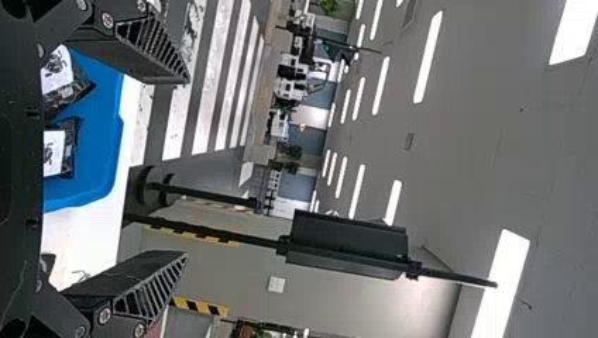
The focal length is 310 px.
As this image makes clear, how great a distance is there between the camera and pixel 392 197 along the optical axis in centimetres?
466.9

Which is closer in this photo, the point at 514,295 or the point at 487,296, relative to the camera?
the point at 514,295

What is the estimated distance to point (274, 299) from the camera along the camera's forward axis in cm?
258.1

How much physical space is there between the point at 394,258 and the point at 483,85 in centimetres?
214.3

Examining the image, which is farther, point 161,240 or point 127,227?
point 161,240

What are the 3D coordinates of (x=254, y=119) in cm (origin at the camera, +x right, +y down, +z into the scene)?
(-108.2, -118.6, 738.9)

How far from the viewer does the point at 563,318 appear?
5.324 feet

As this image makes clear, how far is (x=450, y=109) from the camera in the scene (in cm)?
351.0

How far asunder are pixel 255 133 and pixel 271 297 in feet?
17.460

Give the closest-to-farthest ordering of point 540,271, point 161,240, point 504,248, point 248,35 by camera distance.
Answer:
1. point 540,271
2. point 504,248
3. point 161,240
4. point 248,35

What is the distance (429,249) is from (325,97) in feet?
30.437

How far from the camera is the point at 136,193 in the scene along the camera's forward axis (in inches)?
90.53

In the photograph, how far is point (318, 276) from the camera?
2.554 metres

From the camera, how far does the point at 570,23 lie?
205.5 cm

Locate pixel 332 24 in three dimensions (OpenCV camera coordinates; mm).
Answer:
(1214, -5327, 11271)

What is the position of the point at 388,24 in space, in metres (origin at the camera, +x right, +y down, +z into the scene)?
(2.124, -3.424, 7.232)

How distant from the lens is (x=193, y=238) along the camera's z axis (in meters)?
2.511

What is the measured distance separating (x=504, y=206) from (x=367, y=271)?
1235 mm

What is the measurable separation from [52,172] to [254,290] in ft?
7.957

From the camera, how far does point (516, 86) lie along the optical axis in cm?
246.1

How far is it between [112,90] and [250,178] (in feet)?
28.098

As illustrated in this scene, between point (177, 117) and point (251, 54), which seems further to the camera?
point (251, 54)

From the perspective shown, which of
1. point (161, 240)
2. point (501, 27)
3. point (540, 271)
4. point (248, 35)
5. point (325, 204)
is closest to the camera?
point (540, 271)
